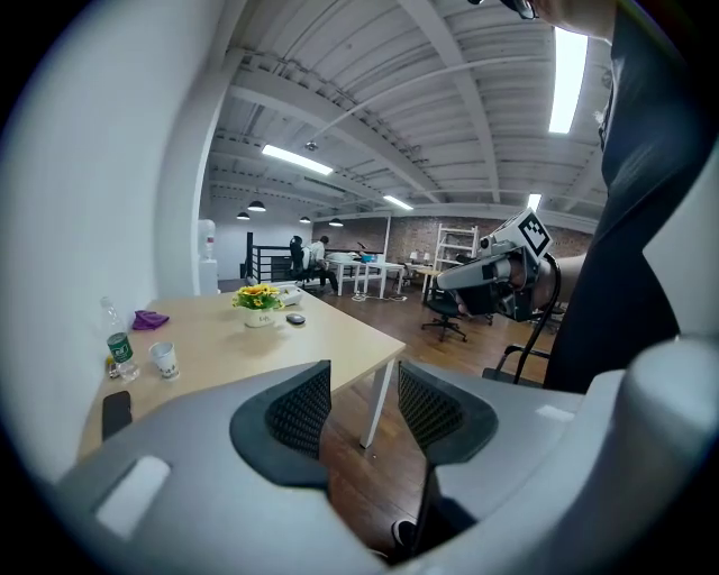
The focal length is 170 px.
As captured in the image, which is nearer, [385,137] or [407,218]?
[385,137]

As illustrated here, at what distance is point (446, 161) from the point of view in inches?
95.30

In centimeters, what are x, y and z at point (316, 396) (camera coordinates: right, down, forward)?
(-2.3, 5.7, 7.6)

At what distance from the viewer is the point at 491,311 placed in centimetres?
22.4

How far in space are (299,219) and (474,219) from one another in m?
5.38

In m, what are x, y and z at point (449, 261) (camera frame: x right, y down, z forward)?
(2.296, -0.625, 4.133)

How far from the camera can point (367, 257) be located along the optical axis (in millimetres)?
4135

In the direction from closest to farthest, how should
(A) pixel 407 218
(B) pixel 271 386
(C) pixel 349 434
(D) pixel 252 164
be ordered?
(B) pixel 271 386, (C) pixel 349 434, (D) pixel 252 164, (A) pixel 407 218

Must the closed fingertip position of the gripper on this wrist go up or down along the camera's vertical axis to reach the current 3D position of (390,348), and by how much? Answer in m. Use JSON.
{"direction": "down", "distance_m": 0.185}

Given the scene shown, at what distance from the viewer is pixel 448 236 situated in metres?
4.35

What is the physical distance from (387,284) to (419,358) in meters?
3.15

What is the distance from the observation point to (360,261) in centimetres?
409.2

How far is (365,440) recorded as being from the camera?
29.37 inches

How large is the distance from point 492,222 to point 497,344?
3210mm

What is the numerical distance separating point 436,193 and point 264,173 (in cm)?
429.8

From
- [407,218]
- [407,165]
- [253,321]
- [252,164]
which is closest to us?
[253,321]

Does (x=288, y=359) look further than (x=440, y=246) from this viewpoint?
No

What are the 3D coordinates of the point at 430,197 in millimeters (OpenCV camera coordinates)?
(1678, -2154, 3719)

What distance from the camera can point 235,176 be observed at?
10.748 feet

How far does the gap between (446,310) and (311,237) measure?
496.4cm

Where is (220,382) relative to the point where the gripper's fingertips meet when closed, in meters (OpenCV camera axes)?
(-0.375, 0.200, 0.218)

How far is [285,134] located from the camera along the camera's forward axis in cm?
204.2

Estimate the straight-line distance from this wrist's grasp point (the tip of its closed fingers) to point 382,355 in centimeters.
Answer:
49.3

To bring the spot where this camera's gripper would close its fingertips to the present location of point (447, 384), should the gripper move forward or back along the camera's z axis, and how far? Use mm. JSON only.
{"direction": "back", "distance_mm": 48}

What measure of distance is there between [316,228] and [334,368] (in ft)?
19.08

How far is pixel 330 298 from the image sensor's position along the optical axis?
3.34 meters
